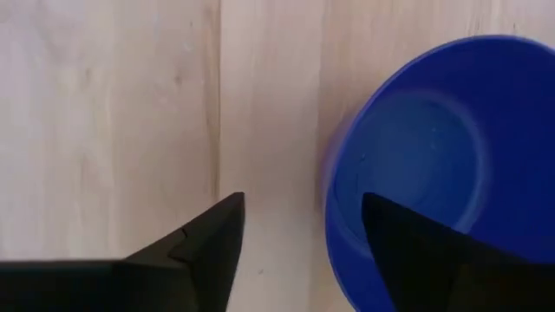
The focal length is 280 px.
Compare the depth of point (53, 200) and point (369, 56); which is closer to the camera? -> point (53, 200)
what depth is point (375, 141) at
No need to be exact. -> approximately 13 centimeters
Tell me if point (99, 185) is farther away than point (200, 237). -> yep
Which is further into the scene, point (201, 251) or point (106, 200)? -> point (106, 200)
